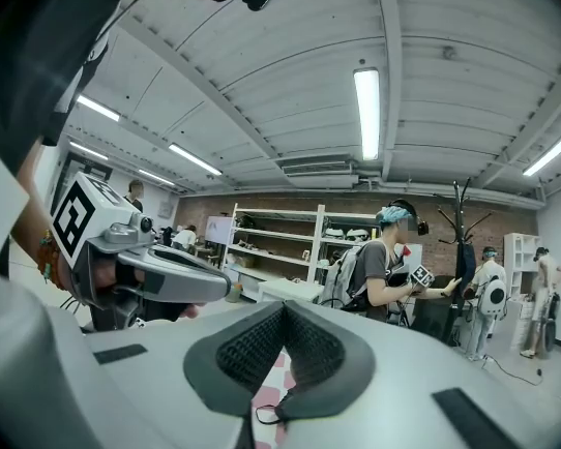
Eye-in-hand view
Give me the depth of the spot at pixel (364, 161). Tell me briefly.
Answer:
2.46 meters.
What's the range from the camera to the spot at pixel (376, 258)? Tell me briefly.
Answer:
Close to 0.69 meters.
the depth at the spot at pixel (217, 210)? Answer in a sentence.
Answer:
The spot at pixel (217, 210) sits about 5.02 meters away.
